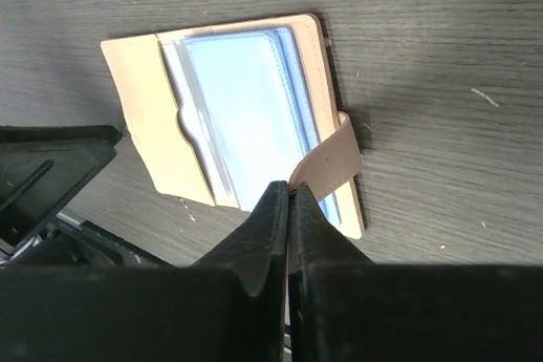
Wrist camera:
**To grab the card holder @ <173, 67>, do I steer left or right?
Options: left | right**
left

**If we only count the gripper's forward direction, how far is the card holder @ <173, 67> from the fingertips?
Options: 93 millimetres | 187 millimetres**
93 millimetres

